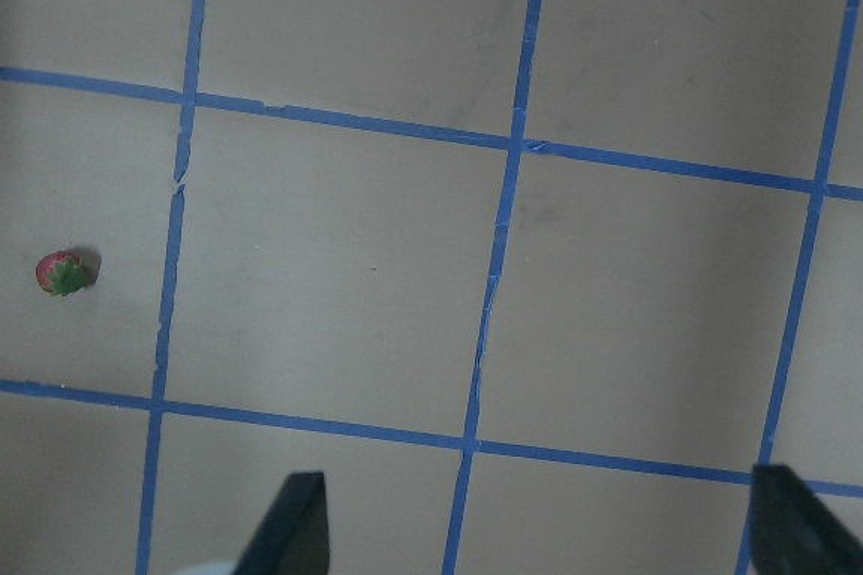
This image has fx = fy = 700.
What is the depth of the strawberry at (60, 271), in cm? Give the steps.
Actual size: about 3.3 cm
Endpoints: (51, 253), (71, 293)
Size in pixels = sqrt((71 - 51)^2 + (293 - 253)^2) = 45 px
Depth = focal length * actual size / size in pixels = 700 * 3.3 / 45 = 51.3 cm
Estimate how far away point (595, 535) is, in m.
0.57
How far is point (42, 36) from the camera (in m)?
0.50
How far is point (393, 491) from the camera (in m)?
0.56
